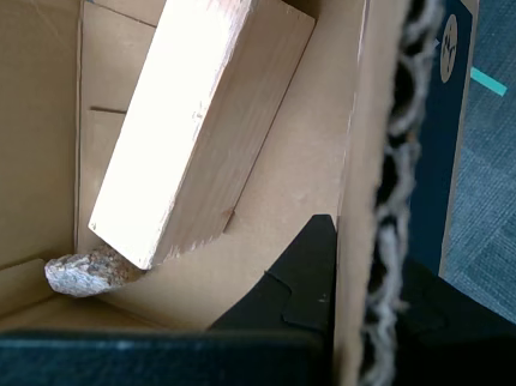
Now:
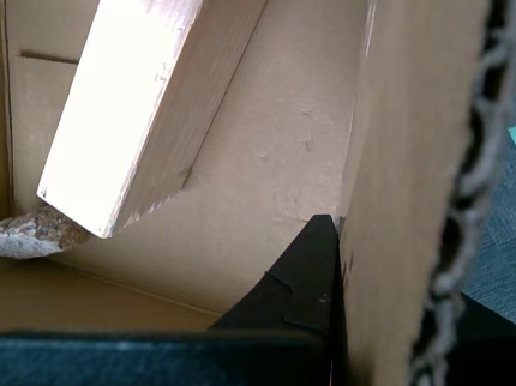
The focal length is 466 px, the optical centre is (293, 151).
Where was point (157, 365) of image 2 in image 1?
on the gripper
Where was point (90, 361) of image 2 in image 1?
on the gripper
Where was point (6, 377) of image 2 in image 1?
on the gripper
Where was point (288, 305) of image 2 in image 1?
on the gripper
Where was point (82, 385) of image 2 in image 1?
on the gripper
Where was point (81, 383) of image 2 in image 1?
on the gripper
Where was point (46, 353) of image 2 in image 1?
on the gripper
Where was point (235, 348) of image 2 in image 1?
on the gripper
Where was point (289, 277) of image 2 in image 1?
on the gripper
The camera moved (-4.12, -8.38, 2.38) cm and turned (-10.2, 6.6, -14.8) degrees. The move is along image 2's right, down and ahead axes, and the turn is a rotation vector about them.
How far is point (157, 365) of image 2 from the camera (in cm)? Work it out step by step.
Same point in image 1: it moves with the camera, so can't triangulate
Depth ≈ 3.4 cm
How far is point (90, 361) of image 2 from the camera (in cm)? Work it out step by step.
Same point in image 1: it moves with the camera, so can't triangulate
Depth ≈ 3.4 cm
